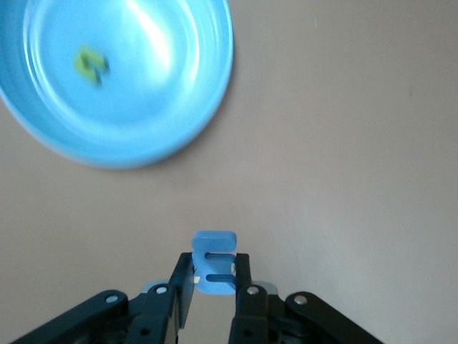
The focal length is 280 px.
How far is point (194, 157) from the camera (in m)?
0.260
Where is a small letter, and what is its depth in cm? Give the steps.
Pixel: (89, 64)
Opposite edges: (83, 77), (97, 52)
Apparent size = sqrt((97 - 83)**2 + (77 - 52)**2) = 29 px
Physical size ~ 2.5 cm
Depth = focal length * physical size / apparent size = 280 * 2.5 / 29 = 24.1 cm
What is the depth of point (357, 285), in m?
0.283
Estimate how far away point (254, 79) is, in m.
0.253
